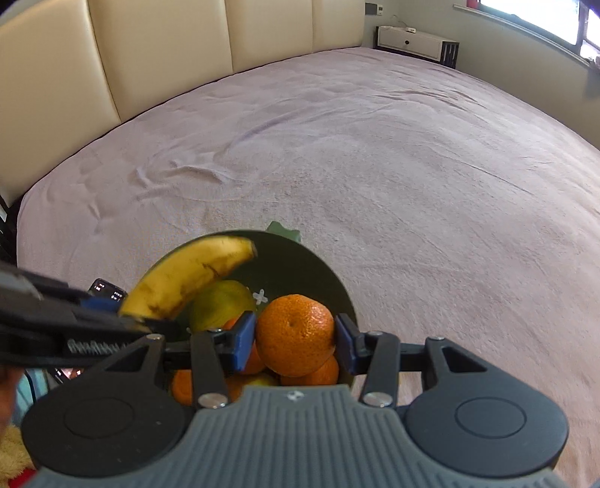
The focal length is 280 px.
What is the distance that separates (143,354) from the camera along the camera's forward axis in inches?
3.06

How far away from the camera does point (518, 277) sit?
29.3 cm

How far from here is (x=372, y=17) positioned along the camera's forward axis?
4.315 ft

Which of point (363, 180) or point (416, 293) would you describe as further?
point (363, 180)

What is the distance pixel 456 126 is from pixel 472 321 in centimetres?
54.2

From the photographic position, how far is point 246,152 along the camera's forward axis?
1.628ft

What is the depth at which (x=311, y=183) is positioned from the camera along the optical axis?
1.394 ft

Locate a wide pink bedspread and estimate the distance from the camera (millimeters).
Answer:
[375, 150], 486 millimeters

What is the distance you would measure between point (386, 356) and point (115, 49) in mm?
952

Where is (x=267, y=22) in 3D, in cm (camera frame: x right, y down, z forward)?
(-11.3, -91.3, 83.2)

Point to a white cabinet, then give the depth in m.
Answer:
[416, 38], 1.256 m

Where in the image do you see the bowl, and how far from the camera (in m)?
[300, 259], 0.248 m

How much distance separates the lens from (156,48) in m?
0.627

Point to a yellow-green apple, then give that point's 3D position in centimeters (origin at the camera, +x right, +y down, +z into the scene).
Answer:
(221, 304), at (-6.3, 4.4, 23.2)

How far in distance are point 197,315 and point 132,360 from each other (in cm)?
16.1

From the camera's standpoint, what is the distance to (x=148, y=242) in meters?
0.364

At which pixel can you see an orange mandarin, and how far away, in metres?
[296,334], 0.127 metres

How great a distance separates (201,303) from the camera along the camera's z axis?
0.759ft

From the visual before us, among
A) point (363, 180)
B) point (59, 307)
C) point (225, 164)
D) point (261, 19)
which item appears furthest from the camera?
point (261, 19)

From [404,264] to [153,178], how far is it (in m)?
0.447

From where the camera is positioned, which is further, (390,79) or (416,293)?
(390,79)

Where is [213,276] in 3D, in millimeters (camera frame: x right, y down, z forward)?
(-57, 16, 188)

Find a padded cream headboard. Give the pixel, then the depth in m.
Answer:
[150, 56], 0.629 m
